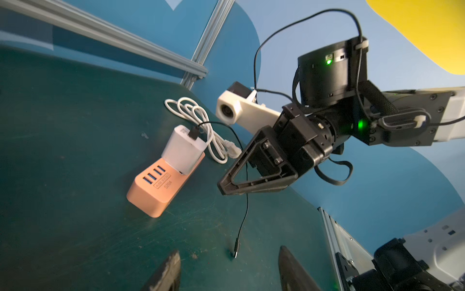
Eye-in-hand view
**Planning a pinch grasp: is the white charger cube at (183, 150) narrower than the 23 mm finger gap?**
no

